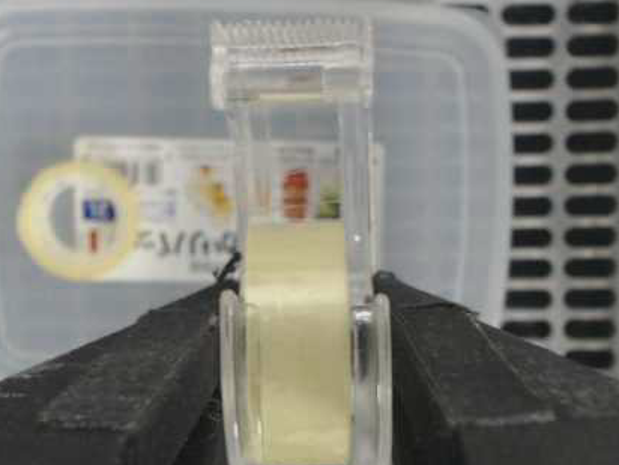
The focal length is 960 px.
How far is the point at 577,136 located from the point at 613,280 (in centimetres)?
6.9

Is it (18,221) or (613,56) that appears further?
(613,56)

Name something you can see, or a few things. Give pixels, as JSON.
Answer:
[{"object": "pale tape ring", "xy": [78, 215]}]

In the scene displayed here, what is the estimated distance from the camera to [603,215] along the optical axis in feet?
1.45

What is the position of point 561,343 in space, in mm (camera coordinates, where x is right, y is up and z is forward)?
(118, -52, 444)

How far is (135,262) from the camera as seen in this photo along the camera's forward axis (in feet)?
1.20

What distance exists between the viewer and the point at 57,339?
0.37m

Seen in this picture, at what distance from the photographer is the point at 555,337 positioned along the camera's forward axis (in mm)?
443

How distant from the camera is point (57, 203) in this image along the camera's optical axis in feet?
1.16

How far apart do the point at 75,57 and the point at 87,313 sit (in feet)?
0.32

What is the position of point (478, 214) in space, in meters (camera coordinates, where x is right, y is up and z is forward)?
(0.065, 0.007, 0.365)

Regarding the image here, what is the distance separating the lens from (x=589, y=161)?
440 millimetres

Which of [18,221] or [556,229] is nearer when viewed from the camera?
[18,221]

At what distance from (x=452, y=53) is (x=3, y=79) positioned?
17.2 centimetres

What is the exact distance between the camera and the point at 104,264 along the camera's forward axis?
0.36 m

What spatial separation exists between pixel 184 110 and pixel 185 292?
7.0cm

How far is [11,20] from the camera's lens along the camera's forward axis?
36.8 centimetres
